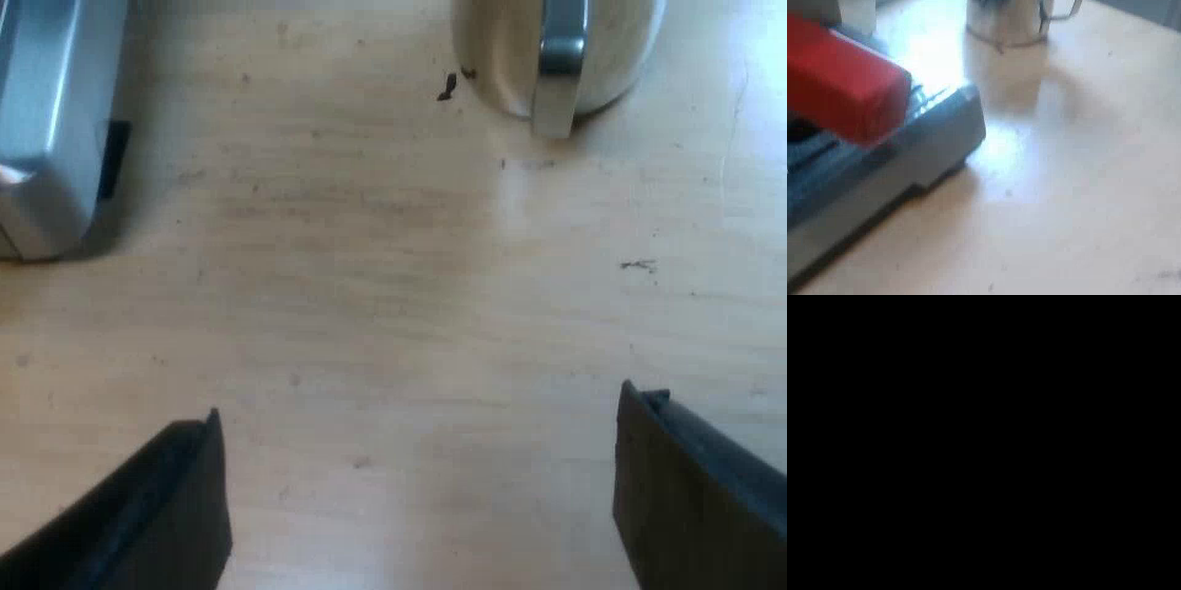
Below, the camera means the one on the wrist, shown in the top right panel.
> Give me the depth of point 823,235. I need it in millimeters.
326 mm
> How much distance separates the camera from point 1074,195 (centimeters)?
42.9 cm
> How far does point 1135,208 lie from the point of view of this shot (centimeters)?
42.6 cm
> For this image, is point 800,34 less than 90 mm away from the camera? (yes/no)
no
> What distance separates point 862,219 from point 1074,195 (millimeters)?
151 mm
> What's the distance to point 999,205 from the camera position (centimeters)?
41.2 cm
